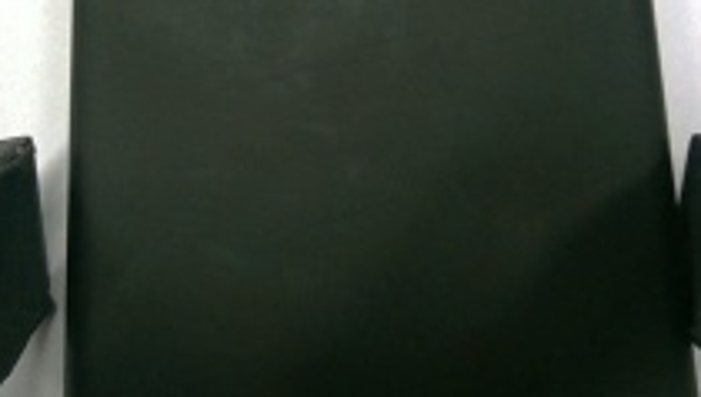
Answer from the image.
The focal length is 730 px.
Seen from the camera, the case @ (358, 131) lies at a depth of 8.6 cm.
Seen from the camera, the spot at (188, 251) lies at a depth of 8.4 cm.
Seen from the camera, the spot at (85, 75) lies at a depth of 8.5 cm.
Seen from the camera, the spot at (231, 75) lies at a depth of 8.5 cm.
